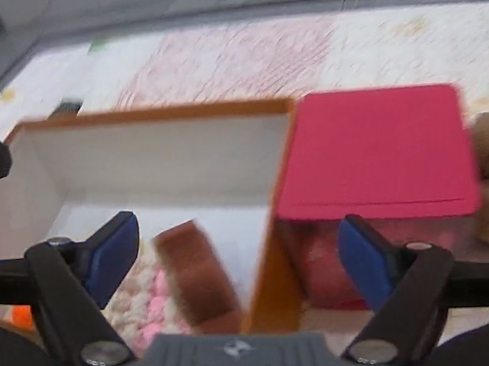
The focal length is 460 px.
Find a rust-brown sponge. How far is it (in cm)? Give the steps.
Location: (202, 287)
Opposite edges: (172, 296), (224, 270)
Size in pixels = √((224 − 172)² + (296 − 270)²) = 58 px
Real size ≈ 3.5 cm
Distance = focal length × real size / size in pixels = 460 × 3.5 / 58 = 27.8 cm
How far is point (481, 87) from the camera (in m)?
0.449
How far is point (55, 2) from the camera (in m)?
2.221
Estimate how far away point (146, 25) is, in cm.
186.7
